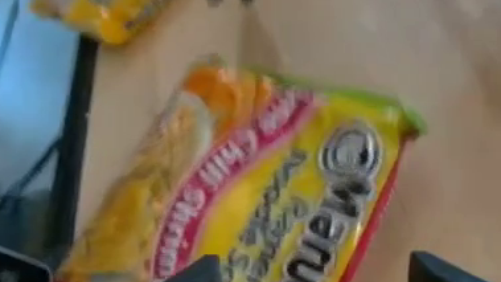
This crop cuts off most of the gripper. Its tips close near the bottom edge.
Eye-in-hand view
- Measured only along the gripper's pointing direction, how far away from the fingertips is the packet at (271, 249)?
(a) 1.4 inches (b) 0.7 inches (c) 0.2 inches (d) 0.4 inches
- a
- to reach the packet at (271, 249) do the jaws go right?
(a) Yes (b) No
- b
